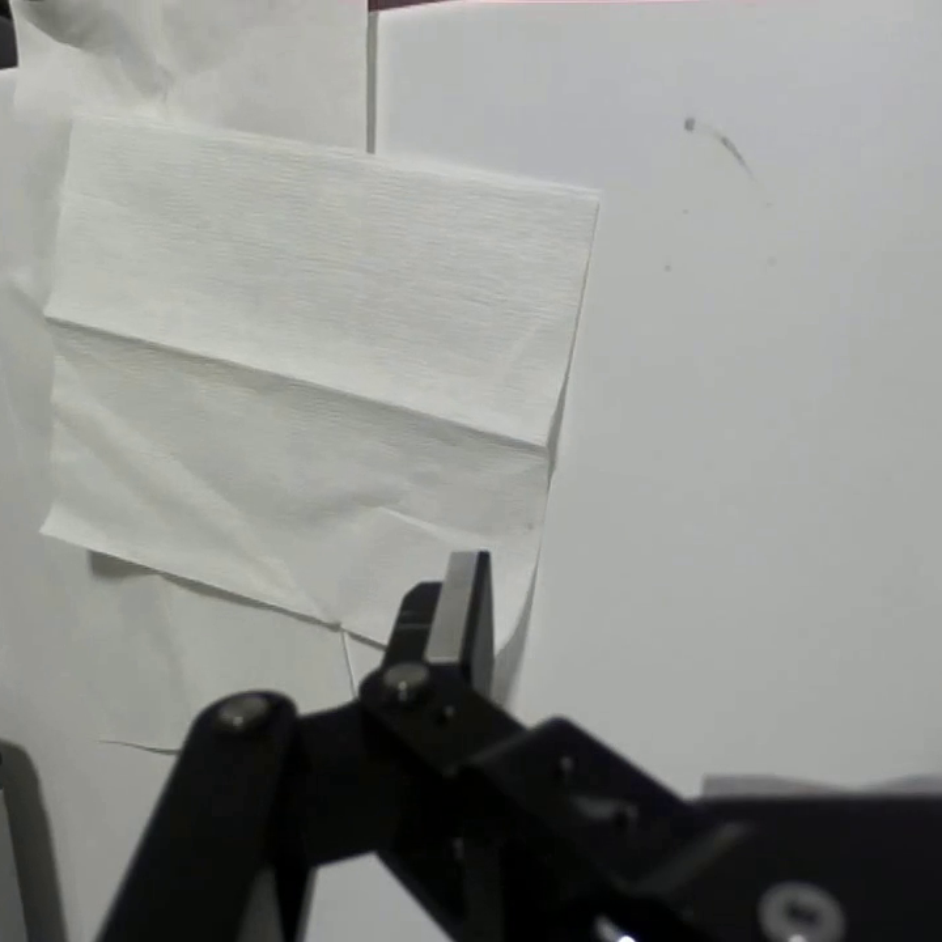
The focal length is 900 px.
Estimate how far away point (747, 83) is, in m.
0.224
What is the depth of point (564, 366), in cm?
25.9
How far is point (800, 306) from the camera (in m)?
0.229
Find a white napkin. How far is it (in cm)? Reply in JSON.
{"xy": [314, 309], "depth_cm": 28.9}
